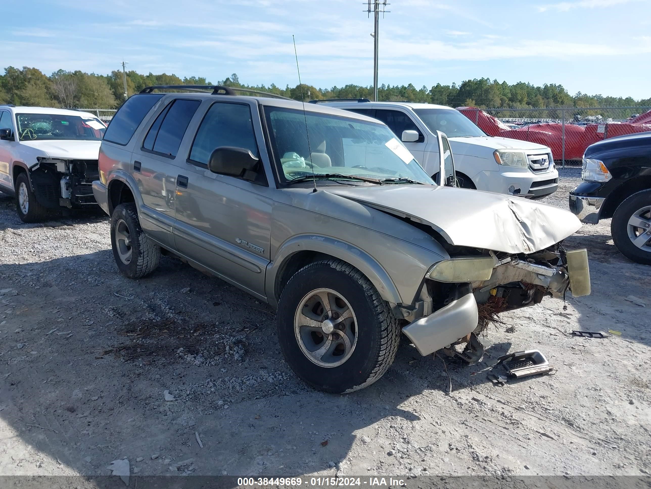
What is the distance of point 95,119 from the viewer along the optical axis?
388 inches

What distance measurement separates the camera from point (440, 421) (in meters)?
2.97

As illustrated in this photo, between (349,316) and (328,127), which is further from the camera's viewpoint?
(328,127)

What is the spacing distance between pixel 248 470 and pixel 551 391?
6.84 feet

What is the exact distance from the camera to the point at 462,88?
78.6 metres

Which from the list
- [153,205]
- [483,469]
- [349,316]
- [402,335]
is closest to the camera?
[483,469]

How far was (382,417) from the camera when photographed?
2.99 meters

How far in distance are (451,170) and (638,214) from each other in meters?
2.42

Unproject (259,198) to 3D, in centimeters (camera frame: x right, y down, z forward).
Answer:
(-48, -33, 358)

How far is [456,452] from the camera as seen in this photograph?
2688 millimetres

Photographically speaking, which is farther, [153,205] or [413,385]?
[153,205]

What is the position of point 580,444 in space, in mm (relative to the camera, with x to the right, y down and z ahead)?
(1431, 1122, 2770)

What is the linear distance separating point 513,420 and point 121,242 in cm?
438

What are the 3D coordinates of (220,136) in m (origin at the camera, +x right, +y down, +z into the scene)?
(-0.87, -0.90, 4.12)

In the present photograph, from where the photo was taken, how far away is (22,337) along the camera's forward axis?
3990 millimetres

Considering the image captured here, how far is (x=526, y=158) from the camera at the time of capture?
8578mm

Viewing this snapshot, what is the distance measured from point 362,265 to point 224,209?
144 cm

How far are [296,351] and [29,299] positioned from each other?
3.12 meters

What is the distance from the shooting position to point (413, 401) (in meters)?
3.17

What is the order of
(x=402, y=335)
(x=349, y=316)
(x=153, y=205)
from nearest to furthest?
(x=349, y=316)
(x=402, y=335)
(x=153, y=205)

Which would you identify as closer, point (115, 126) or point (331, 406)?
point (331, 406)

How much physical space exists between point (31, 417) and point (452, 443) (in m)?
2.48

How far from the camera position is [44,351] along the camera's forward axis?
378 cm
